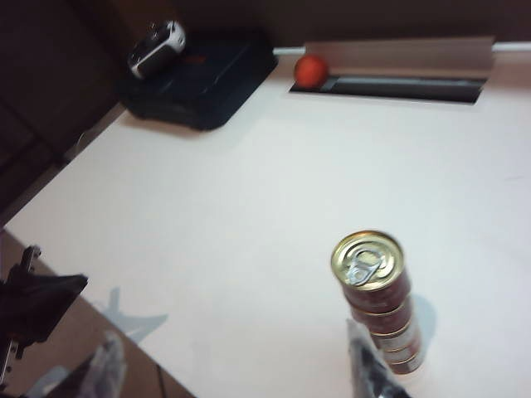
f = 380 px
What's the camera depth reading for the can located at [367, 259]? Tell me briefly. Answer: The depth is 29.0 centimeters.
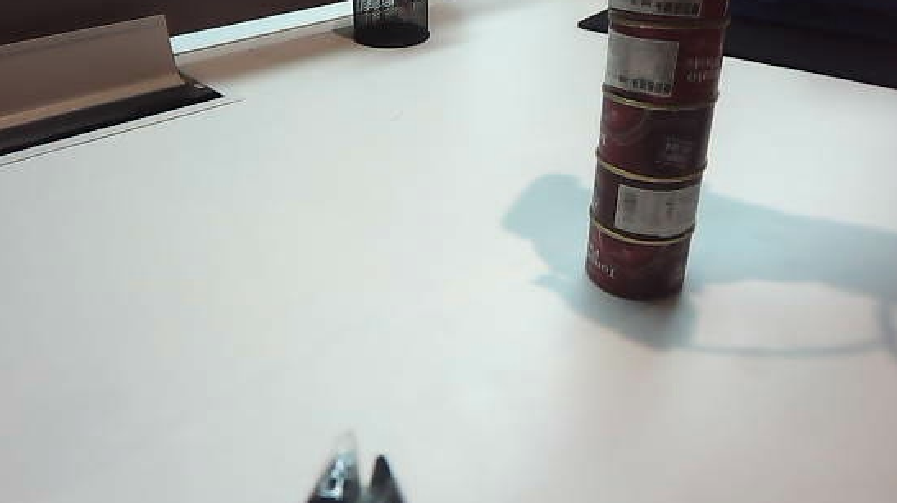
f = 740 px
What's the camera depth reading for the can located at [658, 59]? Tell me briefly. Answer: The depth is 32.7 centimeters.
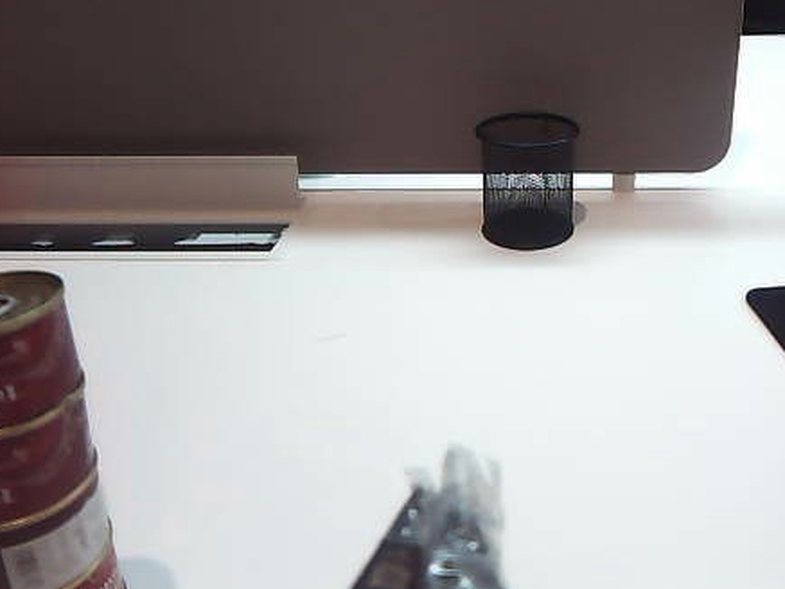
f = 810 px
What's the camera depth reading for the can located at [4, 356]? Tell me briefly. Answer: The depth is 27.0 centimeters.
